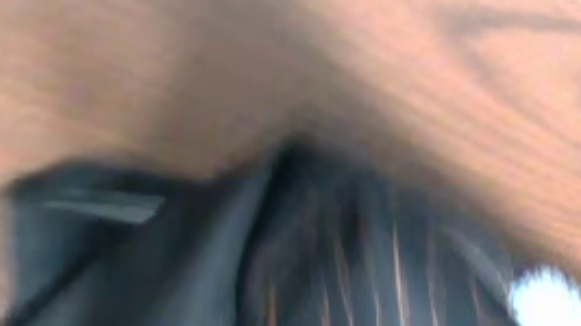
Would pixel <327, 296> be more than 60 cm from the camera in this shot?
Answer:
No.
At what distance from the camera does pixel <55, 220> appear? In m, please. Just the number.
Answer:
0.264
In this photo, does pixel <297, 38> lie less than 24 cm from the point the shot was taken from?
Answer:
No.
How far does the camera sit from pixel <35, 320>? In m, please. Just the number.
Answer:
0.253
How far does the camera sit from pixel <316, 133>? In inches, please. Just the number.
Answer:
12.3
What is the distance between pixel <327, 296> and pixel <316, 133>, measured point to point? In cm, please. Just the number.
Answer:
7.4
